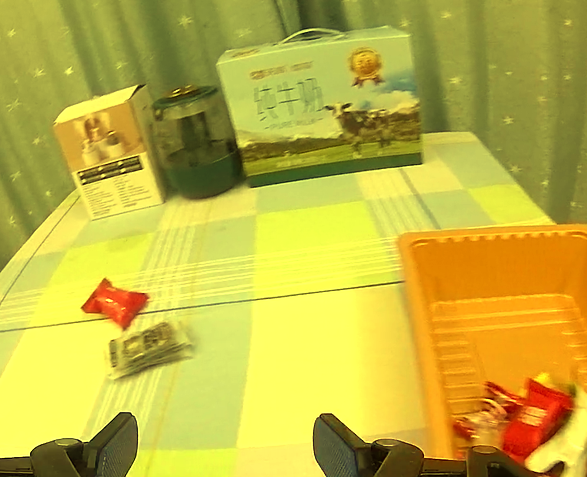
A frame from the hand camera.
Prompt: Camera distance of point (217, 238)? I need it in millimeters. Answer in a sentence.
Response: From the lens, point (217, 238) is about 571 millimetres away.

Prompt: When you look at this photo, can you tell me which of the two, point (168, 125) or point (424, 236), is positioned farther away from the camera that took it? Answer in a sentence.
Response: Of the pair point (168, 125) and point (424, 236), the one farther out is point (168, 125).

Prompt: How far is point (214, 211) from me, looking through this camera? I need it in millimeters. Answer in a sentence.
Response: In camera coordinates, point (214, 211) has a depth of 639 millimetres.

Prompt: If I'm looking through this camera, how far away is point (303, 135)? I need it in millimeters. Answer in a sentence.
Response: Point (303, 135) is at a depth of 641 millimetres.

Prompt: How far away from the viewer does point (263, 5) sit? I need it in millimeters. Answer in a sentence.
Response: The estimated depth of point (263, 5) from the camera is 673 millimetres.

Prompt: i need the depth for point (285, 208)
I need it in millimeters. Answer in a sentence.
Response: The distance from the camera to point (285, 208) comes out to 608 millimetres.

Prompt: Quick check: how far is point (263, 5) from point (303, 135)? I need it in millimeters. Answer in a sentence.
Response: The estimated distance from point (303, 135) to point (263, 5) is 253 millimetres.

